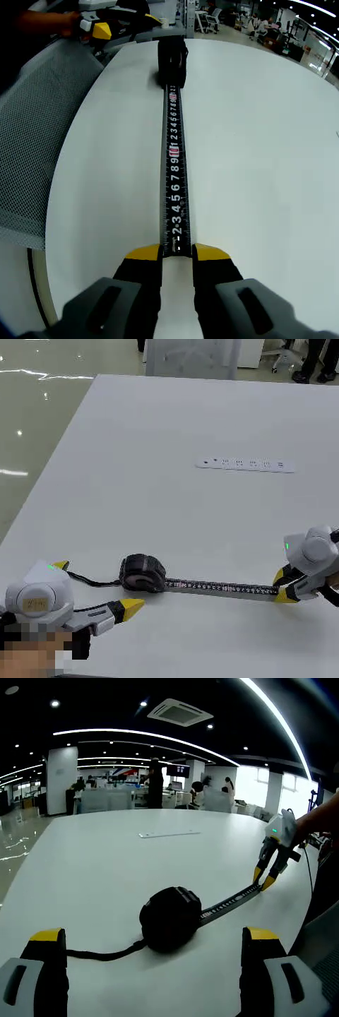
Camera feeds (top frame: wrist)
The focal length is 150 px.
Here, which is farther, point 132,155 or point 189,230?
point 132,155

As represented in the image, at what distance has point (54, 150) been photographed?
0.651 feet

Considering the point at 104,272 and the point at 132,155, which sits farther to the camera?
the point at 132,155

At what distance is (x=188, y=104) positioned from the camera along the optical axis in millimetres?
207

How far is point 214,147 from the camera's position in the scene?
17.2 cm

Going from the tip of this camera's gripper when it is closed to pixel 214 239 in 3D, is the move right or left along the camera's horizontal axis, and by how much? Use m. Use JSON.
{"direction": "right", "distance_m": 0.030}

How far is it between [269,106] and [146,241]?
0.28 metres

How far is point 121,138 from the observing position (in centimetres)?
18.7

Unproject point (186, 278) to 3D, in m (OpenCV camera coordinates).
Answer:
(0.014, 0.102, 0.112)

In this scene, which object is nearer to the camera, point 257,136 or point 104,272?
point 104,272

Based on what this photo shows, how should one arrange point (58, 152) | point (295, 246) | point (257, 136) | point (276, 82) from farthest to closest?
point (276, 82)
point (58, 152)
point (257, 136)
point (295, 246)

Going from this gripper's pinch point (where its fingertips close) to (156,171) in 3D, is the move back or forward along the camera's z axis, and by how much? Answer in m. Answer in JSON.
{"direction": "forward", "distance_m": 0.041}

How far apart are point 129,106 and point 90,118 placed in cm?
6.8

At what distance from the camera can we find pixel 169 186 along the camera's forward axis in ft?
0.46

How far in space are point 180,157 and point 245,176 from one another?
3.03 inches

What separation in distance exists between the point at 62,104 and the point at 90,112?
77 mm

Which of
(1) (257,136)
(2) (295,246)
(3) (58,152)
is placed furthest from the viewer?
(3) (58,152)

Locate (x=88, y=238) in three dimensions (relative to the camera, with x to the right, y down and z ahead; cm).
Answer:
(-9.1, 7.4, 13.5)

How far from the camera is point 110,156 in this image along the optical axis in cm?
17.7

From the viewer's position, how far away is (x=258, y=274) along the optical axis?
0.343 ft

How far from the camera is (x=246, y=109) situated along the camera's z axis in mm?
200

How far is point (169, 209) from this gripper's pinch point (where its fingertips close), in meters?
0.03

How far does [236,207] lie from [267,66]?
43.8 centimetres

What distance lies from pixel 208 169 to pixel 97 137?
156 millimetres

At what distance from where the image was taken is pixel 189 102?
0.687 feet

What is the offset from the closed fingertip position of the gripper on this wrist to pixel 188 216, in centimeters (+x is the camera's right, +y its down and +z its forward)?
(0.4, -2.5, 0.4)

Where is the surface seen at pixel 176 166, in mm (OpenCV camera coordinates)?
(8, -3, 153)
